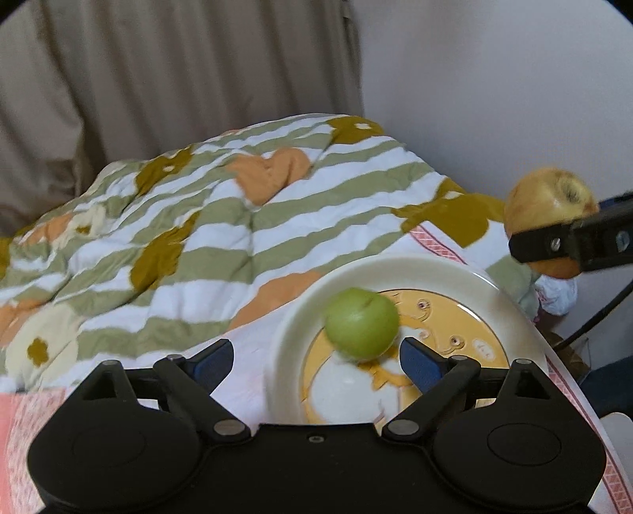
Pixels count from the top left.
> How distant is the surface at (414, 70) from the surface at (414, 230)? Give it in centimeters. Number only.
75.4
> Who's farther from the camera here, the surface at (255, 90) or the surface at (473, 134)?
surface at (255, 90)
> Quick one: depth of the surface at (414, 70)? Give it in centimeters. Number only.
72.8
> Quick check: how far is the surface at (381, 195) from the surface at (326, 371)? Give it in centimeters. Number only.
51.3
